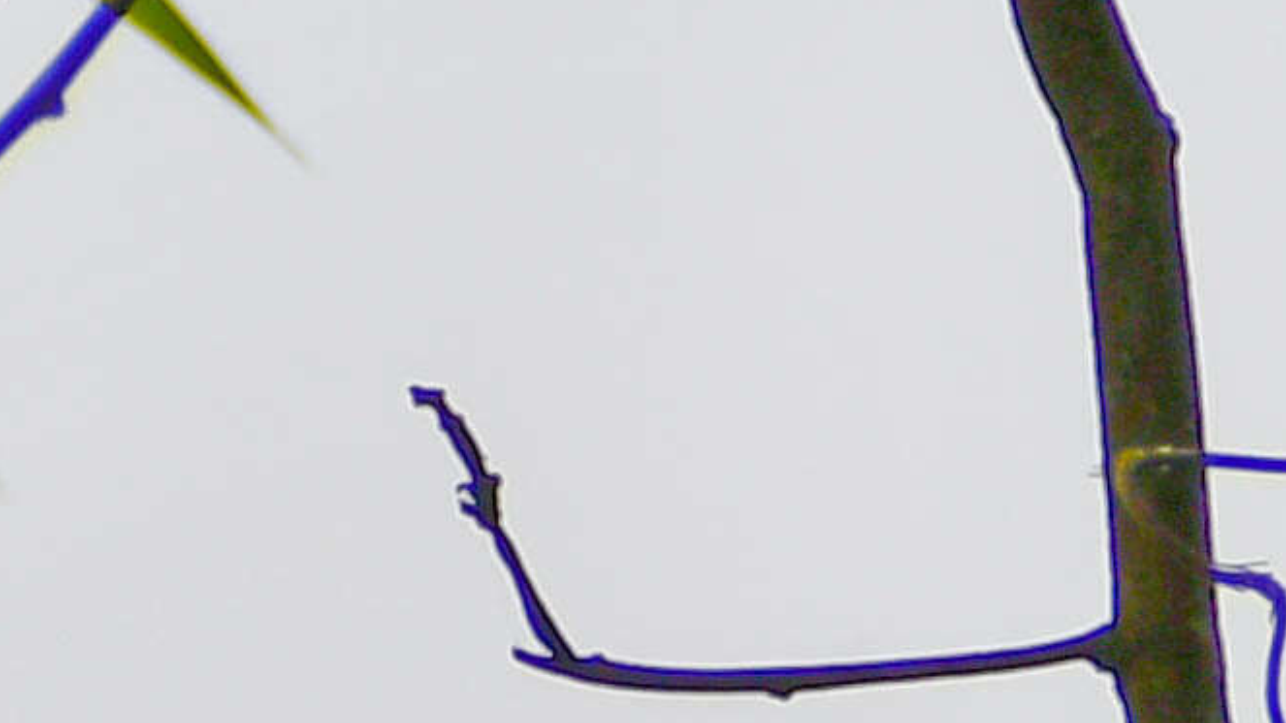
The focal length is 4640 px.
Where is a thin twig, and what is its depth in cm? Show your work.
Location: (716, 679)
Edges: (456, 506), (1108, 661)
Size in the image = √((1108 - 456)² + (661 - 506)²) = 670 px
True size ≈ 9.4 cm
Depth = focal length · true size / size in the image = 4640 · 9.4 / 670 = 65.1 cm
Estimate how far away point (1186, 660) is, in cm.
71.5
